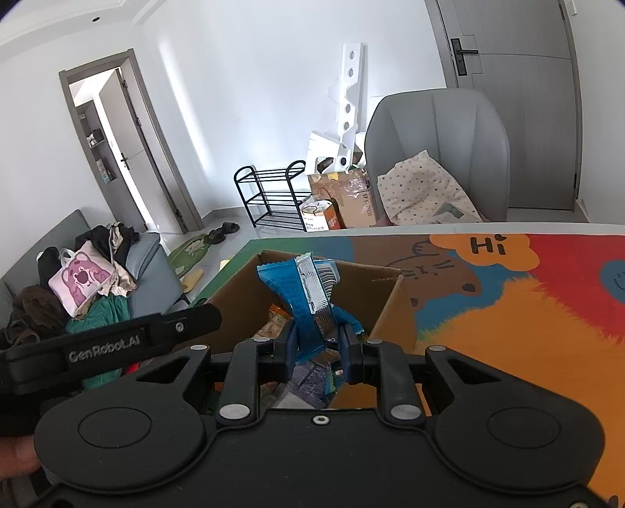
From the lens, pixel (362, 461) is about forty-three millimetres away.
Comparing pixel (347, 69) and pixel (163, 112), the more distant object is pixel (163, 112).
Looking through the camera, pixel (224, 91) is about one thousand nine hundred eighty-three millimetres away.
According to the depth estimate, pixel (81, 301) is one thousand one hundred eighty-two millimetres from the camera.
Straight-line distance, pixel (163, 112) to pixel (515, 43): two thousand eight hundred fifty-two millimetres.
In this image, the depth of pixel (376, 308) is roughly two hundred fifty-five millimetres.
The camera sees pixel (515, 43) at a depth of one thousand twenty-one millimetres.
